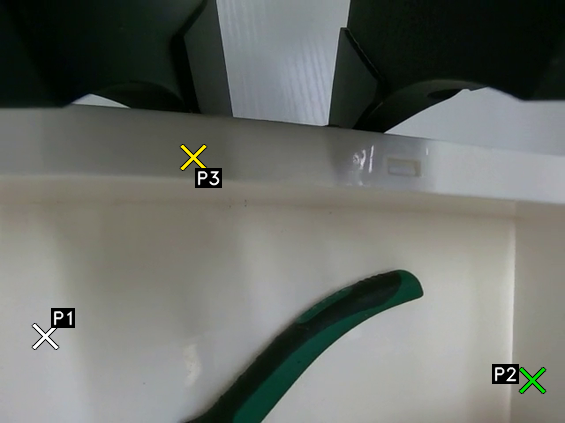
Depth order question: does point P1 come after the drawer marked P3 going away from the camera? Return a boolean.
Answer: true
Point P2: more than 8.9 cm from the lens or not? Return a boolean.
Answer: true
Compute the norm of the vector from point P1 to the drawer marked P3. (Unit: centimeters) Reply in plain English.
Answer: Measured point to point, point P1 and the drawer marked P3 are 10.2 cm apart.
